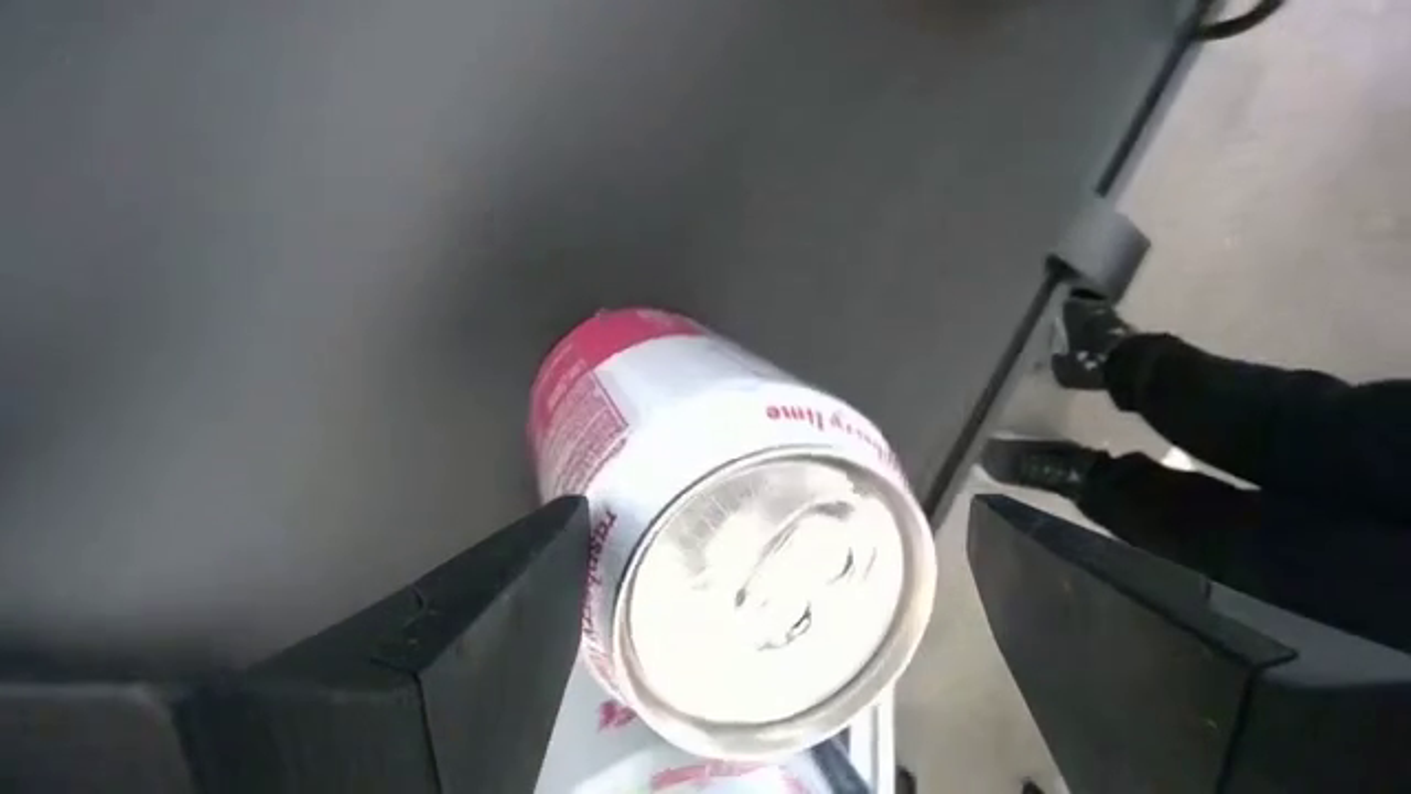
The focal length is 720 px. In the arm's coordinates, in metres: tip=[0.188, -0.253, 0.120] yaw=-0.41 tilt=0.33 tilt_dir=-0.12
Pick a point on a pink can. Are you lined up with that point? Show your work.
Pink can: at (728, 541)
Spot straight below the gripper: (767, 518)
Error right in the picture ≈ -0.006 m
Error up in the picture ≈ -0.003 m
Picture right, in the arm's axes = (cos(yaw), sin(yaw)) = (cos(-0.41), sin(-0.41)) = (0.917, -0.399)
Picture up, in the arm's axes = (-sin(yaw), cos(yaw)) = (0.399, 0.917)
Move = error right * picture right + error up * picture up = -0.006 * (0.917, -0.399) + (-0.003) * (0.399, 0.917) = (-0.007, 0.000) m
New position = tip + move = (0.188, -0.253) + (-0.007, 0.000) = (0.181, -0.253) m
Length of the move = sqrt((-0.007)^2 + 0.000^2) = 0.007 m
Lined up (within 0.02 m)? 0.007 < 0.02, so yes
